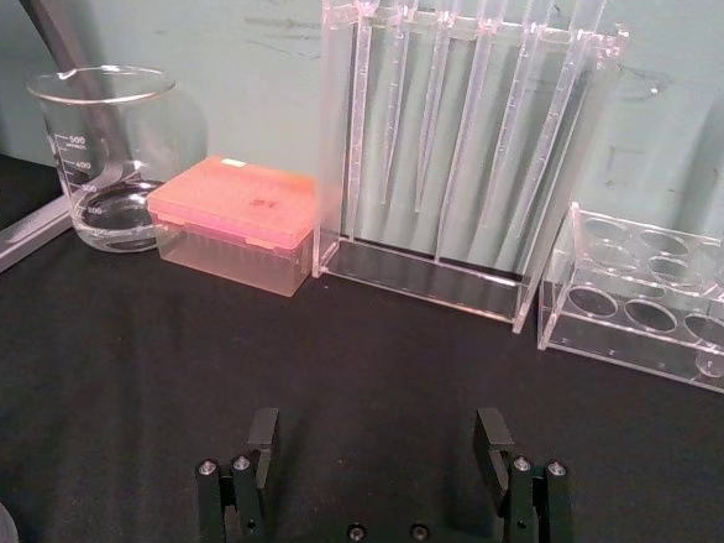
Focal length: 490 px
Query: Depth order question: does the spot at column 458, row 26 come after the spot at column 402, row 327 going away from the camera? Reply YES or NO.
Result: NO
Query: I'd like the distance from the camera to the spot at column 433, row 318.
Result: 0.338 metres or so.
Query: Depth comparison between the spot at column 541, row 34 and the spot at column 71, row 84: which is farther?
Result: The spot at column 71, row 84 is further away.
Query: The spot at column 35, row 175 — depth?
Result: Maybe 0.456 metres.
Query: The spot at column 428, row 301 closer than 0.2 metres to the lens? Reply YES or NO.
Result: NO
